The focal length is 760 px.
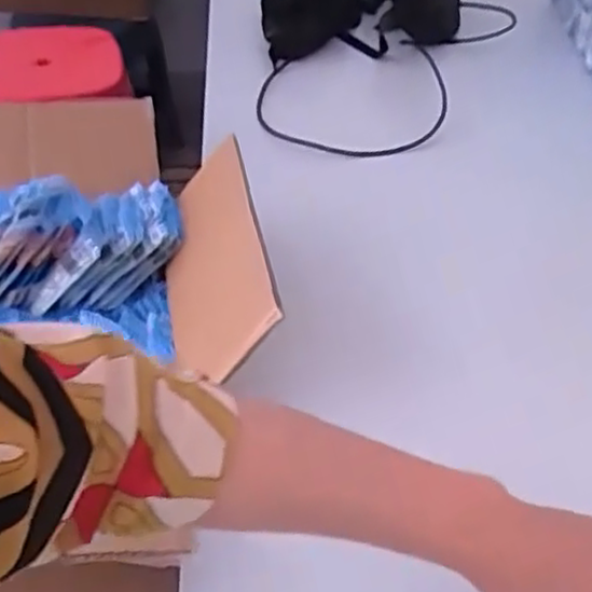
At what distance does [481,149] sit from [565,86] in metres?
0.203

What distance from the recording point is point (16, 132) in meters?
0.746

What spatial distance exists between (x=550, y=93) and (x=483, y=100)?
4.53 inches

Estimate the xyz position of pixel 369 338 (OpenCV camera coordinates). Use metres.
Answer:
(0.083, 0.046, 0.858)

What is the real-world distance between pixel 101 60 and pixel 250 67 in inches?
19.07

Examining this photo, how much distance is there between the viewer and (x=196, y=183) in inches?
27.71

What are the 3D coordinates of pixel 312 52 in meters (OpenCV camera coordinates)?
(0.024, -0.348, 1.069)

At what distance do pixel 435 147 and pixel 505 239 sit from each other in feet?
0.469

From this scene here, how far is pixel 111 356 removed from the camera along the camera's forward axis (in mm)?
332

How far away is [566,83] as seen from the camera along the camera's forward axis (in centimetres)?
108.1

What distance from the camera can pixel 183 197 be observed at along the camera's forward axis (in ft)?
2.344

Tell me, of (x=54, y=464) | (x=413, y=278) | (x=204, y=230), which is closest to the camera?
(x=54, y=464)

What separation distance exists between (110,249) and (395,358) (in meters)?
0.352

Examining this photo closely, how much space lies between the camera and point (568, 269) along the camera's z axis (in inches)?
37.53

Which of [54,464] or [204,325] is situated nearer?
[54,464]

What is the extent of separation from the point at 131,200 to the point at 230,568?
14.24 inches

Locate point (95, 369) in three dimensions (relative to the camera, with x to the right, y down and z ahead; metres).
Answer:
(-0.084, 0.030, 0.321)

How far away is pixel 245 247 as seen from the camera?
2.369 feet

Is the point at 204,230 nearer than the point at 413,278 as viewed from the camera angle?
Yes

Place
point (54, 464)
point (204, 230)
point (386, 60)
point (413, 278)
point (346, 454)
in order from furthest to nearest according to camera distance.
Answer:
point (386, 60) → point (413, 278) → point (204, 230) → point (346, 454) → point (54, 464)

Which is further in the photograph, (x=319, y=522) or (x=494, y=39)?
(x=494, y=39)

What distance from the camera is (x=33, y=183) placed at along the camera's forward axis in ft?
2.204

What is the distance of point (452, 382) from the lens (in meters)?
0.870
